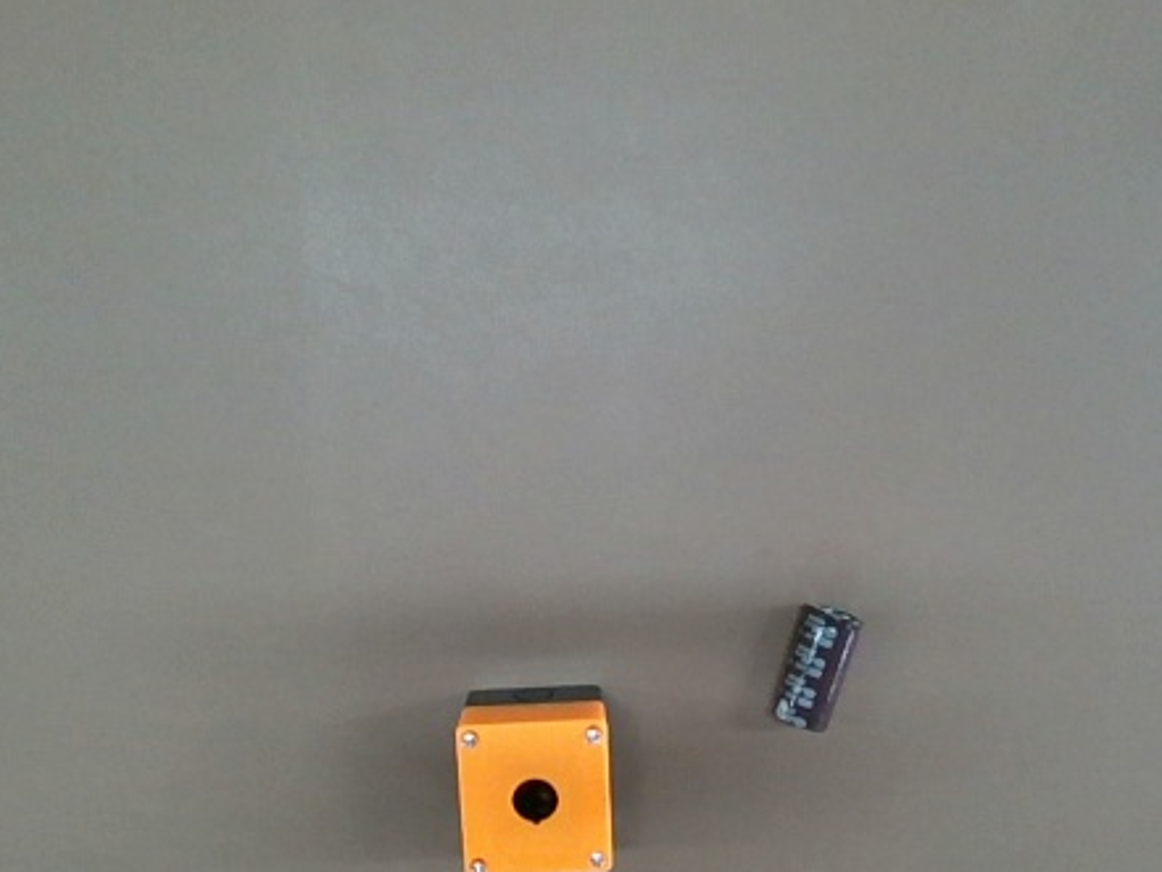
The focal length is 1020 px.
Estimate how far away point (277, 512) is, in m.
0.521
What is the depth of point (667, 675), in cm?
54.6
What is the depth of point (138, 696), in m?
0.537
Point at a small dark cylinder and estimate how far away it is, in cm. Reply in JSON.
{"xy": [818, 667], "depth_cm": 52.3}
